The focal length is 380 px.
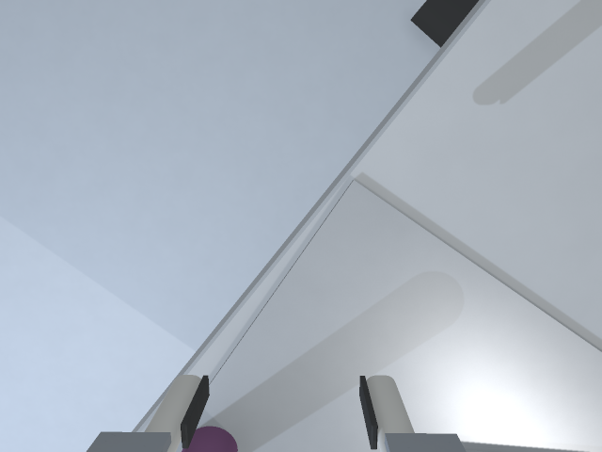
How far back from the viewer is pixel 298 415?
0.248 m

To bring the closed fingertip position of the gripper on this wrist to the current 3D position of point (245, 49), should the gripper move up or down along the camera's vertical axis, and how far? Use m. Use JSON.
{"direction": "up", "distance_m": 0.508}

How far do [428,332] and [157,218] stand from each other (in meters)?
0.934

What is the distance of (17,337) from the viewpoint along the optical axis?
1.110 m

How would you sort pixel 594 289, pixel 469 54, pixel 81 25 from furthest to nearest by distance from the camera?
pixel 81 25 > pixel 594 289 > pixel 469 54

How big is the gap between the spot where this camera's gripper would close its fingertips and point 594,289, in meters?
0.205

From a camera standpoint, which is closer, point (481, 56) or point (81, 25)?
point (481, 56)

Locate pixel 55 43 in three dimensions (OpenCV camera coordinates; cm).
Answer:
(-61.3, -45.6, 94.6)

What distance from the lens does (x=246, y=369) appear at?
0.241 metres

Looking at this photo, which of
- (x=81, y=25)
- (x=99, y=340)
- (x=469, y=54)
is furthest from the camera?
(x=99, y=340)

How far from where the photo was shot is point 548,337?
236mm

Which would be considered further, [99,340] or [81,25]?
[99,340]

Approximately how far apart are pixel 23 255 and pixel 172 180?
1.582 ft

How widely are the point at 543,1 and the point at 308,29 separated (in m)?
0.832

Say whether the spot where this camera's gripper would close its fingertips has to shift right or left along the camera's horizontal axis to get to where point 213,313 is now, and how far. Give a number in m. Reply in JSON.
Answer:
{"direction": "left", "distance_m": 0.247}

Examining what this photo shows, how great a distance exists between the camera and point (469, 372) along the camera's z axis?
241 millimetres

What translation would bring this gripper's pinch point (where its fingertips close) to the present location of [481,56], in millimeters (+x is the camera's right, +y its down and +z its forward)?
(105, -158, 49)

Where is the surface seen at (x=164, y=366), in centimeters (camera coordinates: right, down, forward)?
(-40.9, 42.0, 112.8)

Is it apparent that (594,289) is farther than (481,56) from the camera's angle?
Yes

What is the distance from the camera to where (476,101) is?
0.210 m

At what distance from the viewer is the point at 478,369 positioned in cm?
24.1

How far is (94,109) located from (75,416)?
0.920 meters

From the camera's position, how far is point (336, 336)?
23.6 centimetres

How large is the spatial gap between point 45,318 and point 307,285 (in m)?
1.167

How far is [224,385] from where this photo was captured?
9.60 inches

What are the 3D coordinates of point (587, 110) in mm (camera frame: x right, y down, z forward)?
(160, -64, 211)

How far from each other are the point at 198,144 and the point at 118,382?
756 millimetres
